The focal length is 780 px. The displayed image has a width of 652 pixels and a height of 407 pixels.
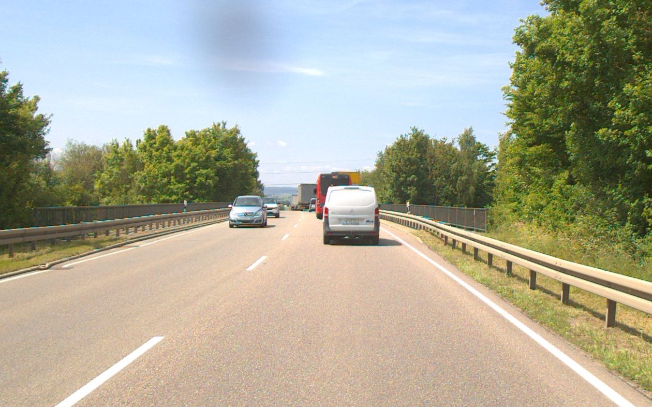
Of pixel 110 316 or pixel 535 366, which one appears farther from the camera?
pixel 110 316

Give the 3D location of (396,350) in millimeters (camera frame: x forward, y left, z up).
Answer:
(7917, -719, -1423)

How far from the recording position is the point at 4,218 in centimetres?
2728

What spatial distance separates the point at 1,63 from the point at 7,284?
34.7 feet

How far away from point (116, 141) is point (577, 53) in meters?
65.4

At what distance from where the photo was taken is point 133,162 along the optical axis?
248 ft

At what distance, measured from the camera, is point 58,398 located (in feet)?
20.0

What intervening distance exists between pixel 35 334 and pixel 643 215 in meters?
13.1

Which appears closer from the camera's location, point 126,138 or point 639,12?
point 639,12

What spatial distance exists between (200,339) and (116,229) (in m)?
21.0

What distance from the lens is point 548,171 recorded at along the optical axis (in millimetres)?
25537

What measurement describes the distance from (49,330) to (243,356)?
9.38 feet

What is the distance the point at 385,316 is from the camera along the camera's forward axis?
1014 cm

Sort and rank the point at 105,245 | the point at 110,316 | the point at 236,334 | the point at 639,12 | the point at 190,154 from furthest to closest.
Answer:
the point at 190,154, the point at 105,245, the point at 639,12, the point at 110,316, the point at 236,334

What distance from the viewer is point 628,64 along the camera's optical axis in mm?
16186

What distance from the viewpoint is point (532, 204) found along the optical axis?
26906 mm

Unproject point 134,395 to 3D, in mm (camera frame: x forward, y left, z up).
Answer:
(6138, 1467, -1406)

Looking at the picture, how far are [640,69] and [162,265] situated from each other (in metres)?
11.3

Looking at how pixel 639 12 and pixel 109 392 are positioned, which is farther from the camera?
pixel 639 12

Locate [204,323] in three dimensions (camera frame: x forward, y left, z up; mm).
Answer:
(9577, 1462, -1385)

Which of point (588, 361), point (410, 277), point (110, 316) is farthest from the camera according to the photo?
point (410, 277)

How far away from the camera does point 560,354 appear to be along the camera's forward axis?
24.7ft

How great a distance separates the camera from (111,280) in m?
14.9
